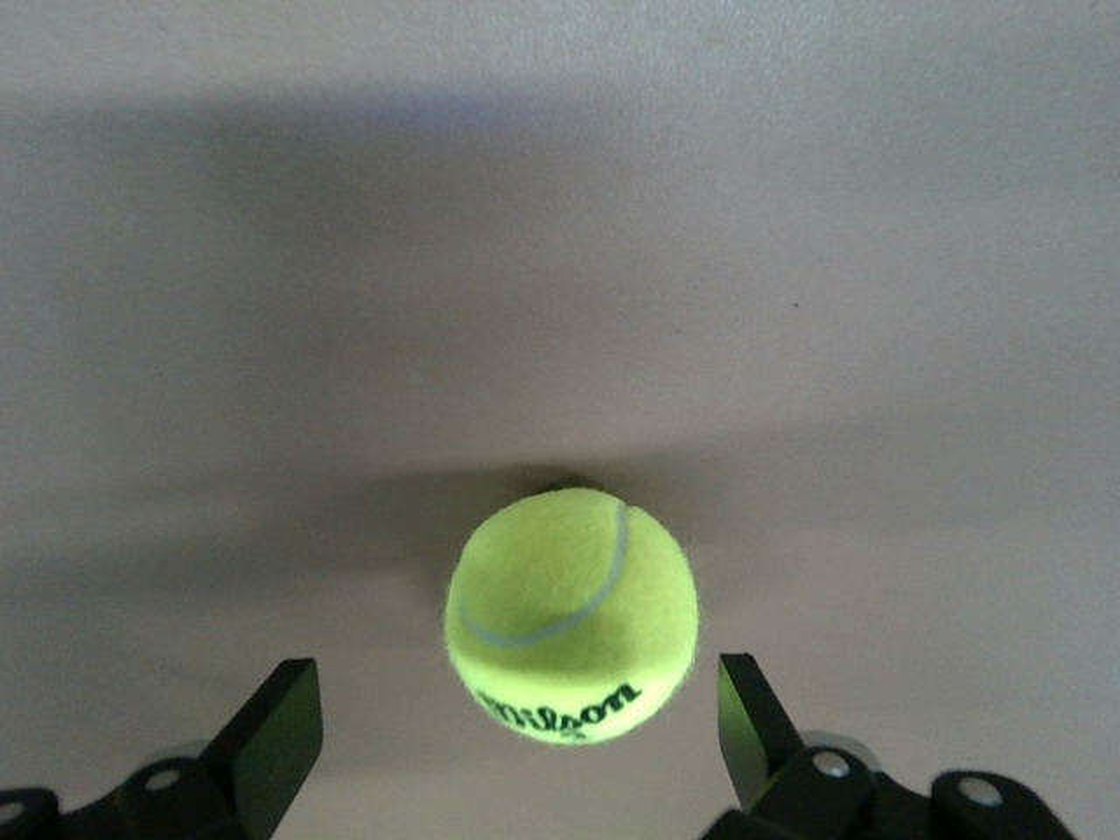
[INFO] the tennis ball measured width: 7 centimetres.
[INFO] camera depth of the tennis ball: 16 centimetres.
